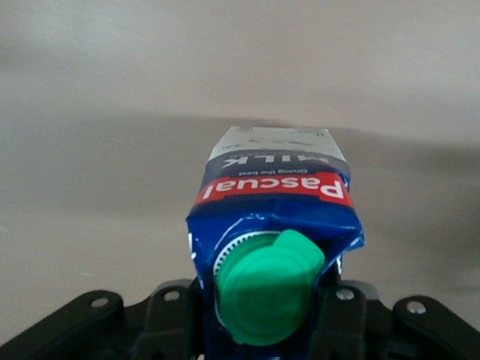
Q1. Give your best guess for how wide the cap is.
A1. 1.1 in

